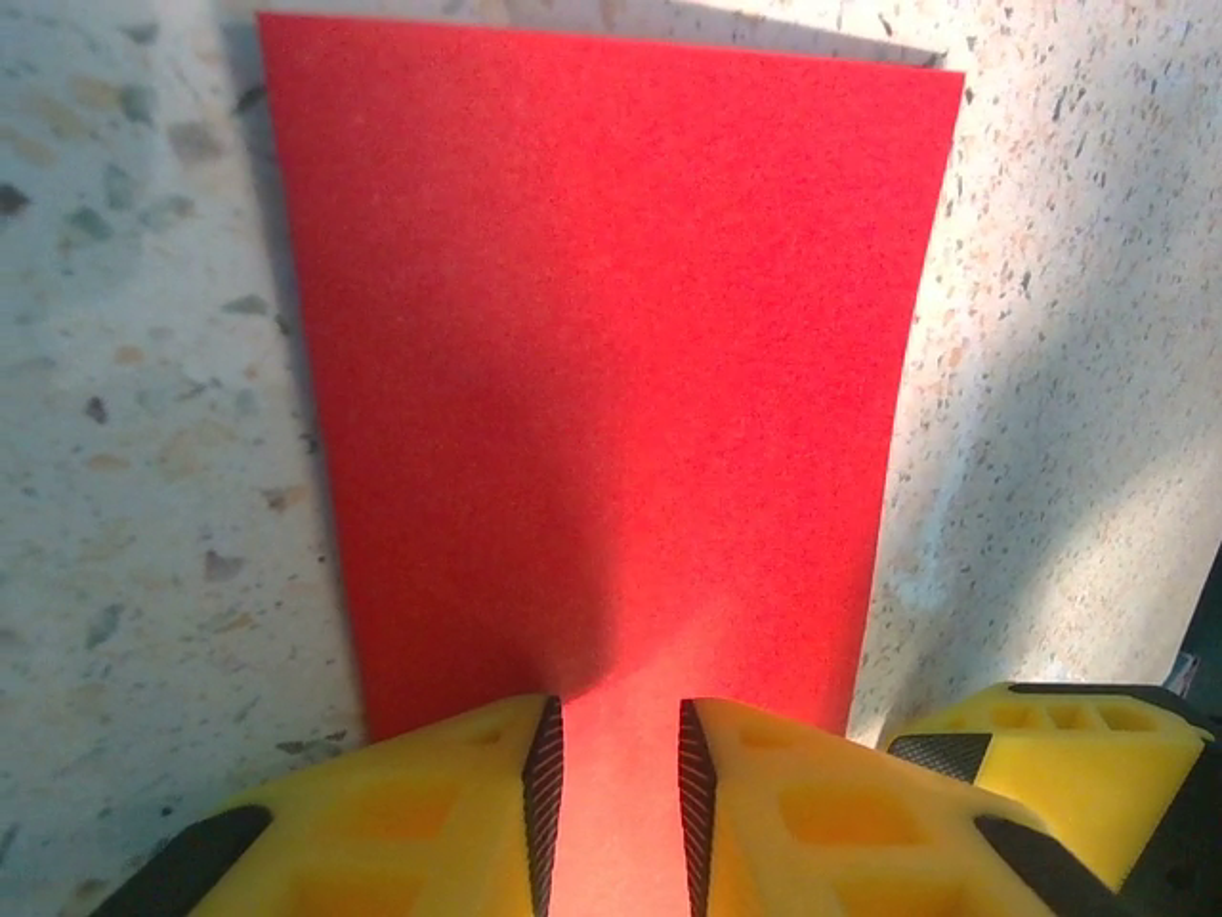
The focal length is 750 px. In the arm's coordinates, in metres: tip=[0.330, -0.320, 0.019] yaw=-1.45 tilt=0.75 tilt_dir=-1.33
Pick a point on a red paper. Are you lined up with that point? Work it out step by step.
Red paper: pixel (608, 276)
Where the gripper would land if lowered vertically: (589, 705)
Gap right in the image ≈ 0.003 m
Gap up in the image ≈ 0.055 m
Image right, in the arm's axes = (cos(yaw), sin(yaw)) = (cos(-1.45), sin(-1.45)) = (0.121, -0.993)
Image up, in the arm's axes = (-sin(yaw), cos(yaw)) = (0.993, 0.121)
Move = gap right × image right + gap up × image up = 0.003 × (0.121, -0.993) + 0.055 × (0.993, 0.121) = (0.055, 0.004) m
Target = tip + move = (0.330, -0.320) + (0.055, 0.004) = (0.385, -0.316) m
Distance to move = √(0.055² + 0.004²) = 0.055 m
Lined up (within 0.02 m)? 0.055 ≥ 0.02, so no
